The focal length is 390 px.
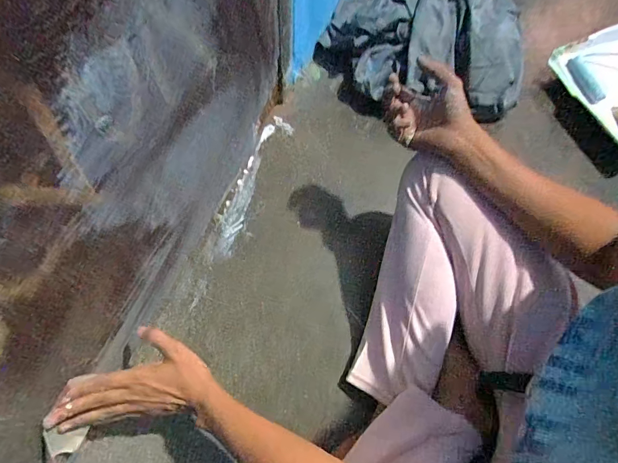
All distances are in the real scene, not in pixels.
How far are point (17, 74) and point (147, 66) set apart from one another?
0.420 ft

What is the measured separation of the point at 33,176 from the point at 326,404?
0.456m

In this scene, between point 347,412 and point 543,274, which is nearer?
point 543,274

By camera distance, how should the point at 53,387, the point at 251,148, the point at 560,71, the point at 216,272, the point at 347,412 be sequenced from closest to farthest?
the point at 53,387
the point at 347,412
the point at 216,272
the point at 251,148
the point at 560,71

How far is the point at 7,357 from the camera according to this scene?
0.334m

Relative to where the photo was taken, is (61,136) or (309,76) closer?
(61,136)

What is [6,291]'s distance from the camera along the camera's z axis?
0.301 meters

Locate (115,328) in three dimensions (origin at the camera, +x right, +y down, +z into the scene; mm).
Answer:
(-240, 119, 491)

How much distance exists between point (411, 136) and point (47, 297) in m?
0.438

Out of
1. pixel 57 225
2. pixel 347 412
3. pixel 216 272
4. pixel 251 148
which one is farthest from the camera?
pixel 251 148

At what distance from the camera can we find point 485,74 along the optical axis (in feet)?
2.451

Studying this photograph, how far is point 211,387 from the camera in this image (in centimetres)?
46.3

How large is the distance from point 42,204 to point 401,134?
1.315 ft

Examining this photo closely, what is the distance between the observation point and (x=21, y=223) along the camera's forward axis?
11.43 inches

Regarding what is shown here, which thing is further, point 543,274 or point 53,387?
point 543,274

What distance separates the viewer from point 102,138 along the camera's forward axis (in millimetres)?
332

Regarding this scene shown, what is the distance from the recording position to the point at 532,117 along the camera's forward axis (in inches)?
32.02

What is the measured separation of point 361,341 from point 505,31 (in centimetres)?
68.8

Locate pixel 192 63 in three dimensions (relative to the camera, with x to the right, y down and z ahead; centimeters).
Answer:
(-12.6, -18.2, 41.9)

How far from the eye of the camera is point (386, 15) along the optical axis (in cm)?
76.6

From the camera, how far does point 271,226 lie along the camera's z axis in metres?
0.680

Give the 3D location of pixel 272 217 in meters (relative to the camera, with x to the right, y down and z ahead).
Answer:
(-0.064, -0.026, 0.688)

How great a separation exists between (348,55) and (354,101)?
0.112 m
